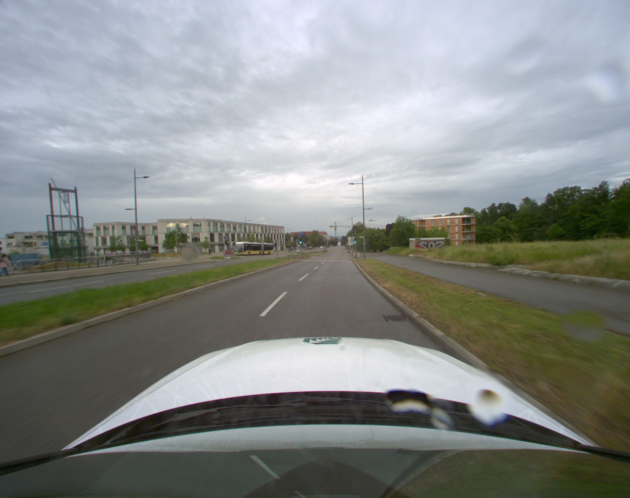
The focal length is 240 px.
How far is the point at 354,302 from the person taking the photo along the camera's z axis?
6565 mm

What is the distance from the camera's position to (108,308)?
5.58 m

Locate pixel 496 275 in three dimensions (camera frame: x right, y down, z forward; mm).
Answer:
(7320, 1122, 9729)

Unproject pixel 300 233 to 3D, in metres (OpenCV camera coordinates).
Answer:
(-2.84, -2.09, 35.50)

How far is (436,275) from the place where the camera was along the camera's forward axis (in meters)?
10.7

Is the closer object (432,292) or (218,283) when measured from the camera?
(432,292)

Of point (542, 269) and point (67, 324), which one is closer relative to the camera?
point (67, 324)

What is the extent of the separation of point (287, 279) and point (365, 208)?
19.7 metres

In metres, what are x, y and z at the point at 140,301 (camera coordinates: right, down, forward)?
(-4.81, 1.42, 6.33)

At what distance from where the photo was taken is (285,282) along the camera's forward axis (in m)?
10.4

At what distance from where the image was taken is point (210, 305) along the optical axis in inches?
251

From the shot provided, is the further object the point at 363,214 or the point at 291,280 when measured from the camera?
the point at 363,214

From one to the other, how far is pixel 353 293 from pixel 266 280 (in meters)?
4.72

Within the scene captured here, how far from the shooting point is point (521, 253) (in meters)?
12.7

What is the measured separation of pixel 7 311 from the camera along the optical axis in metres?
4.87

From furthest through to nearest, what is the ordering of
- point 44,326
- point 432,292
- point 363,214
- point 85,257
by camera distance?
point 85,257 > point 363,214 > point 432,292 > point 44,326

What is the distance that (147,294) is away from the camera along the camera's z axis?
7.09 meters

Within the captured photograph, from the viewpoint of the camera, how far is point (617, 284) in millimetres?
6506

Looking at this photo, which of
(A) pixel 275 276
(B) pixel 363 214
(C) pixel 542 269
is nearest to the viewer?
(C) pixel 542 269

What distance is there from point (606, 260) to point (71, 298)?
15.5 meters

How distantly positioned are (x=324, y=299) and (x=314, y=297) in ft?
1.81

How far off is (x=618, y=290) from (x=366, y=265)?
12.5m

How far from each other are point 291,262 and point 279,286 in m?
14.6
